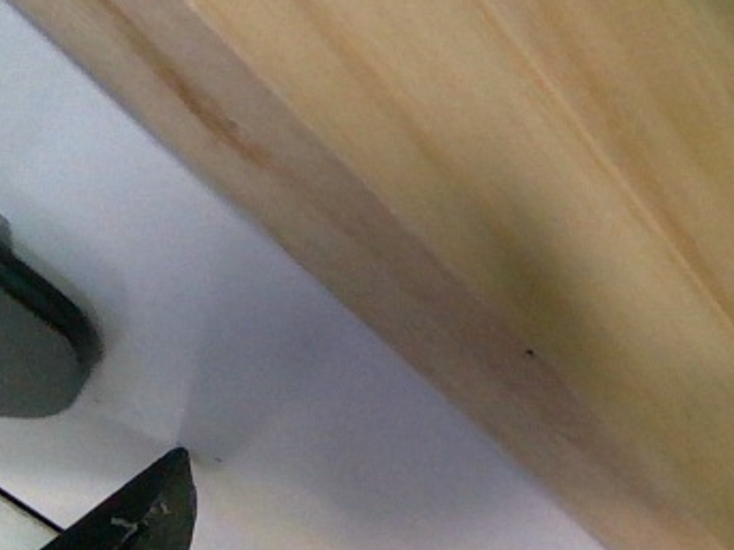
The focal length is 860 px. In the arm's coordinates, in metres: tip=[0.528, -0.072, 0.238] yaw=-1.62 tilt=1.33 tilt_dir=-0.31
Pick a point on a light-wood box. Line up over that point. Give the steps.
Light-wood box: pixel (478, 120)
Going straight down, the gripper lands at: (525, 471)
Error right in the image ≈ -0.033 m
Error up in the image ≈ 0.016 m
Image right, in the arm's axes = (cos(yaw), sin(yaw)) = (cos(-1.62), sin(-1.62)) = (-0.049, -0.999)
Image up, in the arm's axes = (-sin(yaw), cos(yaw)) = (0.999, -0.049)
Move = error right × image right + error up × image up = -0.033 × (-0.049, -0.999) + 0.016 × (0.999, -0.049) = (0.018, 0.032) m
Goal = tip + move = (0.528, -0.072) + (0.018, 0.032) = (0.546, -0.040) m
Length of the move = √(0.018² + 0.032²) = 0.037 m
Lined up before moving (within 0.02 m)? 0.037 ≥ 0.02, so no
